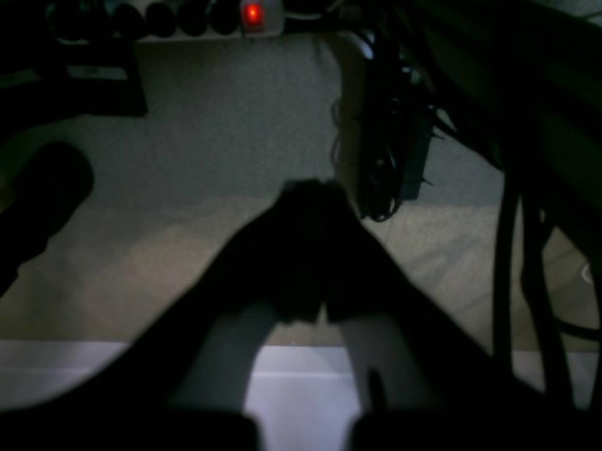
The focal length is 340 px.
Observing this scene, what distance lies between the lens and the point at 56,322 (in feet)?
2.79

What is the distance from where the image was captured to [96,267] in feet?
2.41

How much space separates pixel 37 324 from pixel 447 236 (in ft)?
3.24

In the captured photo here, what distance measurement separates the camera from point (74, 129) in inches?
21.59

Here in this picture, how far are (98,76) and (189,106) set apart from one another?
0.12 metres

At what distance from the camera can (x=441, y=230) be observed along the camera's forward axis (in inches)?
25.22

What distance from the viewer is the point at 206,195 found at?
621 millimetres

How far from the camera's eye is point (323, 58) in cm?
48.9

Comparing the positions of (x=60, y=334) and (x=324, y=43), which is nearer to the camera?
(x=324, y=43)

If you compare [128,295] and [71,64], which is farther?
[128,295]

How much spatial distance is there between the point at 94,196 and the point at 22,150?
0.408 feet

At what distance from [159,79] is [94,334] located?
69.2 cm

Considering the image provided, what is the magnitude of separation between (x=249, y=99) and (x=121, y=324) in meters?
0.66

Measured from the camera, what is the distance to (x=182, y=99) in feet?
1.73

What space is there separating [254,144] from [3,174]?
440 mm

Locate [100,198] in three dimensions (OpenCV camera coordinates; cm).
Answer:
(-36.8, -5.0, 63.0)

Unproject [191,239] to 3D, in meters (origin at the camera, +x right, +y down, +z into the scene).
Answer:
(-0.218, 0.028, 0.685)

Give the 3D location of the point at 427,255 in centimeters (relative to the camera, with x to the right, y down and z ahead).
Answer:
(25.2, 5.9, 67.3)

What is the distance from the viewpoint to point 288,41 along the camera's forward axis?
478mm

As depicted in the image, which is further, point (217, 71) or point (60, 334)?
point (60, 334)

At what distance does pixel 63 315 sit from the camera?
83.2 centimetres
